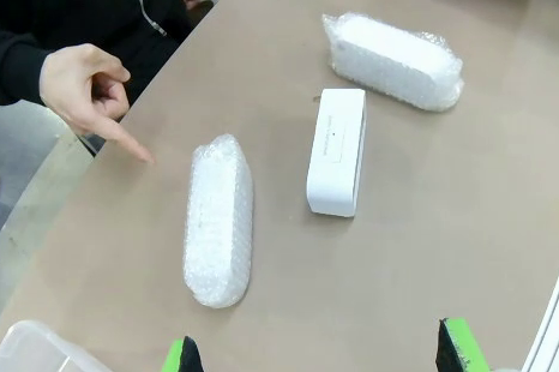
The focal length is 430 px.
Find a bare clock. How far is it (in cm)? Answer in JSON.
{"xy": [337, 149], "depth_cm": 43.7}
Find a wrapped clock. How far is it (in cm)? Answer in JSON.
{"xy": [218, 222], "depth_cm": 41.7}
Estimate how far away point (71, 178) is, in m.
1.658
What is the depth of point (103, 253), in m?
0.508
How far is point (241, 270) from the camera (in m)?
0.437
